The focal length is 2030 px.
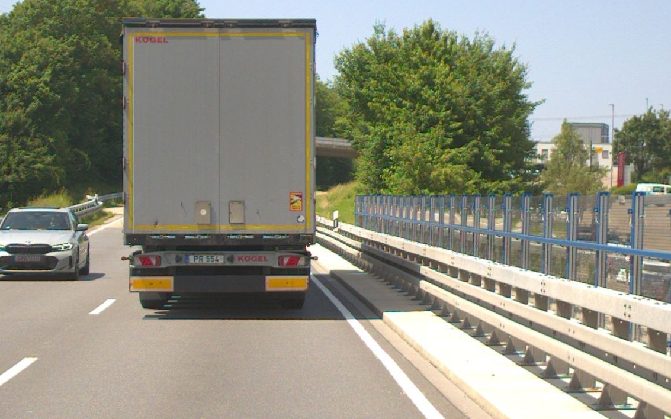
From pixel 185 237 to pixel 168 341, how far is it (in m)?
4.10

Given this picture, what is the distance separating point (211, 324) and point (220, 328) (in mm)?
1454

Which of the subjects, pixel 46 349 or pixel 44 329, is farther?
pixel 44 329

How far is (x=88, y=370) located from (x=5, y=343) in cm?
336

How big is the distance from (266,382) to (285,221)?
871 cm

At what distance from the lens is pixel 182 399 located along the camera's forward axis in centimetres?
1623

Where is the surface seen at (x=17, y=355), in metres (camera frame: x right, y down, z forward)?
(-3.16, 1.44, 20.11)

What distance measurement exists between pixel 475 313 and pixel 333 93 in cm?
351

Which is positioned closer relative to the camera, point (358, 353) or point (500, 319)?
point (358, 353)

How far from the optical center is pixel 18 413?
589 inches

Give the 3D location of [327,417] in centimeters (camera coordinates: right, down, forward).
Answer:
(-6, 151, 1480)

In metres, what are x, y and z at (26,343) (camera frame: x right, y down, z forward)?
(-3.33, 1.44, 21.80)

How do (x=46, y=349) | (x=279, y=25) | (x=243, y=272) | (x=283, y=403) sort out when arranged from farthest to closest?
(x=243, y=272)
(x=279, y=25)
(x=46, y=349)
(x=283, y=403)

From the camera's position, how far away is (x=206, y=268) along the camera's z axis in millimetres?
27376

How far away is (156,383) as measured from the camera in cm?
1745

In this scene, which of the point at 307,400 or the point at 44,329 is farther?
the point at 44,329

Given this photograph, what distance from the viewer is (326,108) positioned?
86.1 feet

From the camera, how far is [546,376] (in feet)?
57.0

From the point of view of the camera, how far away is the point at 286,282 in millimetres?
26050

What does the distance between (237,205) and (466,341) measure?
569cm

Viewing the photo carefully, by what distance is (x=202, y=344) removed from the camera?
21992 millimetres

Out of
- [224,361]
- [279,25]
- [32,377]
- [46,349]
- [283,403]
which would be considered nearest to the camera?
[283,403]

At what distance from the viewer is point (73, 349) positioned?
21.0 metres
